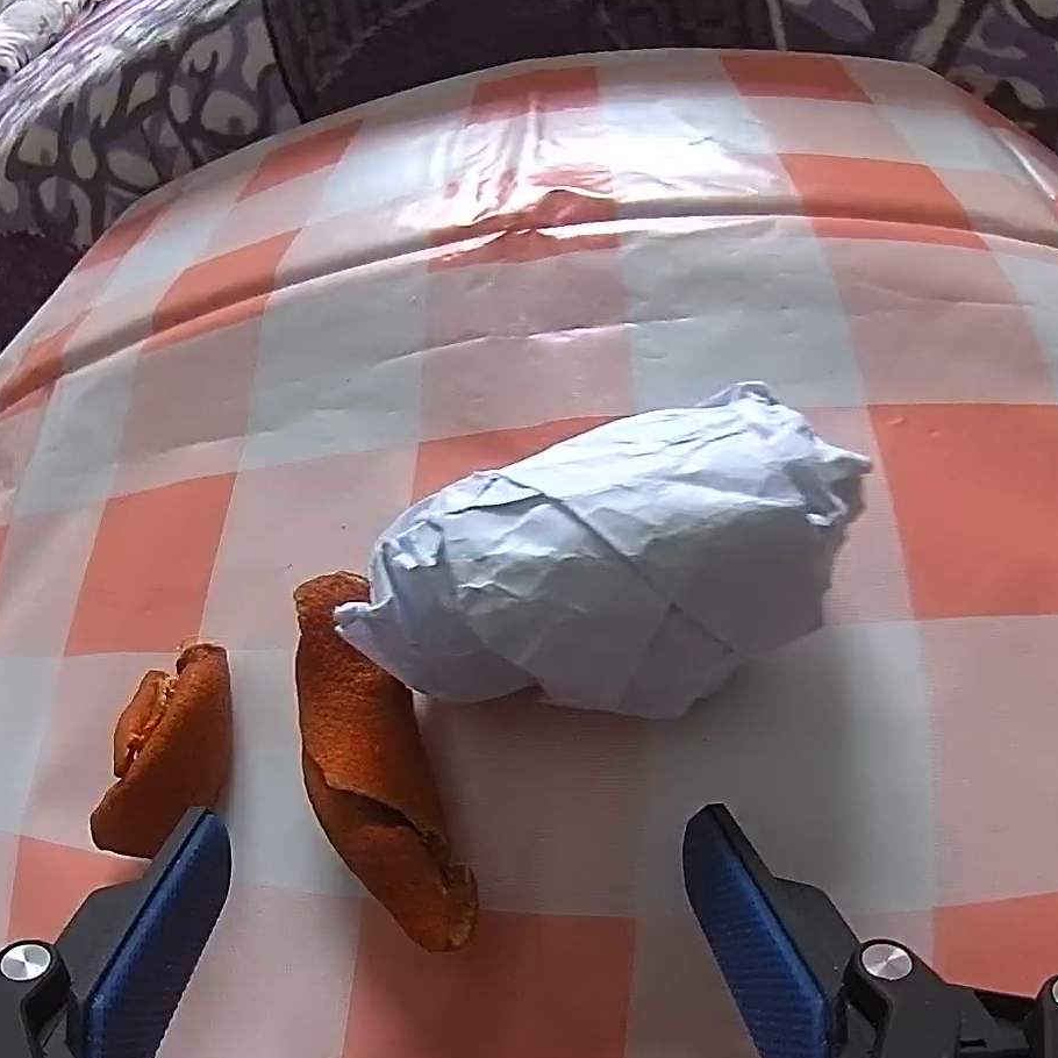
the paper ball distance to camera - 4 inches
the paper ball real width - 2 inches
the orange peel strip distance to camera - 5 inches
